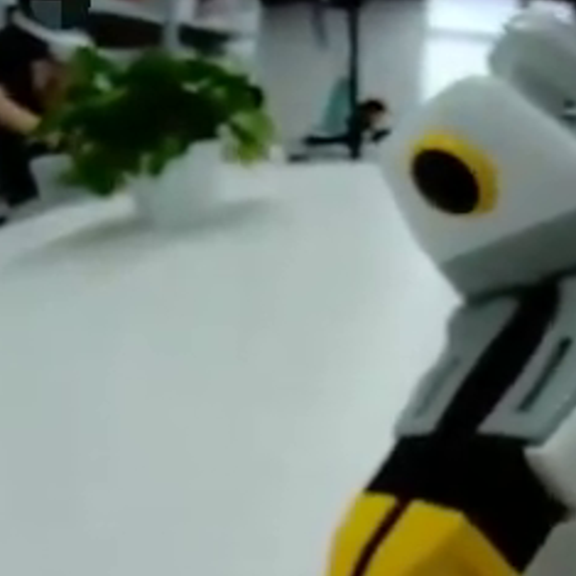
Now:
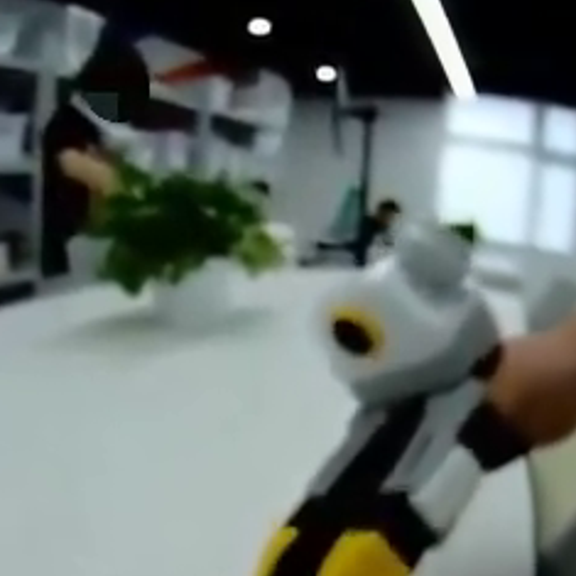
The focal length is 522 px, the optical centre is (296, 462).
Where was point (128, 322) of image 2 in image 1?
[107, 231]
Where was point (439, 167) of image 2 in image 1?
[424, 64]
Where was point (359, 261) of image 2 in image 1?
[353, 155]
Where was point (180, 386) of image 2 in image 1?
[174, 290]
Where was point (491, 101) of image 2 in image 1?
out of view
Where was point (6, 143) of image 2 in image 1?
out of view
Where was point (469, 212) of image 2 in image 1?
hidden
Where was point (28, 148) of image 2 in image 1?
out of view
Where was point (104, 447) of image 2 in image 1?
[76, 383]
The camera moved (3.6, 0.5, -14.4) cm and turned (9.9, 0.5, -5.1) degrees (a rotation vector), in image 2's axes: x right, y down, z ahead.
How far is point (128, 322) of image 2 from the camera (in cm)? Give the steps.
Same point in image 1: (107, 231)
Lens distortion: too large to triangulate
Depth ≈ 92.9 cm
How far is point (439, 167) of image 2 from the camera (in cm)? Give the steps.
Same point in image 1: (424, 64)
Lens distortion: too large to triangulate
Depth ≈ 420.6 cm
